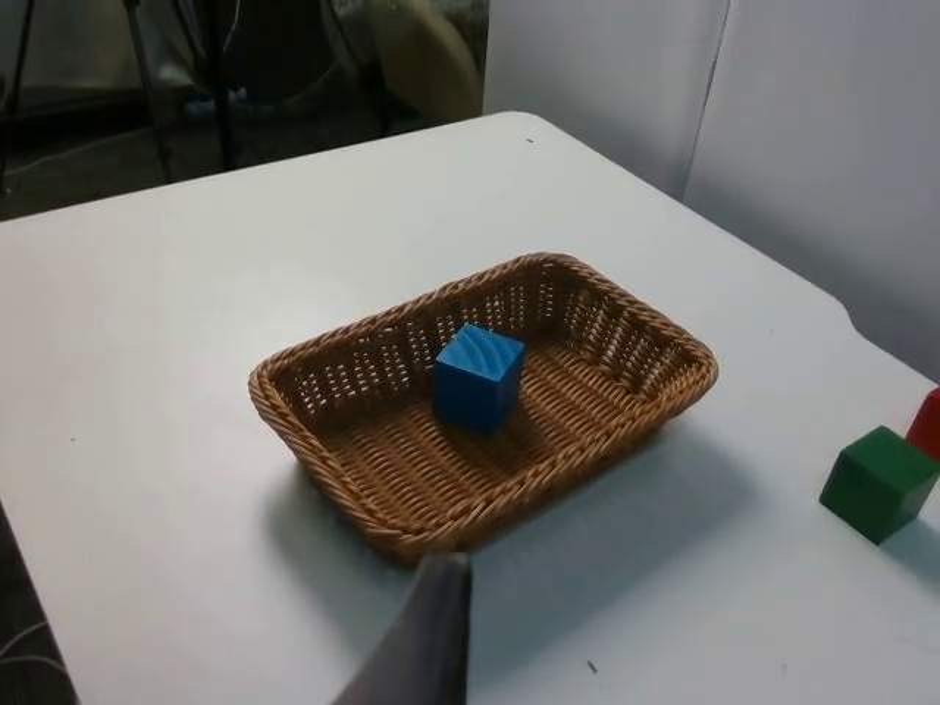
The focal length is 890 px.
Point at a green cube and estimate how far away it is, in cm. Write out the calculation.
Position in the image: (879, 483)
Opposite edges: (851, 525), (906, 442)
Size in pixels = sqrt((906 - 851)**2 + (525 - 442)**2) = 100 px
Physical size ~ 6.8 cm
Depth = focal length * physical size / size in pixels = 890 * 6.8 / 100 = 60.5 cm
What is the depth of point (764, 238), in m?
0.968
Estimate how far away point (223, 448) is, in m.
0.633
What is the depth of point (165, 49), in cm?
248.6
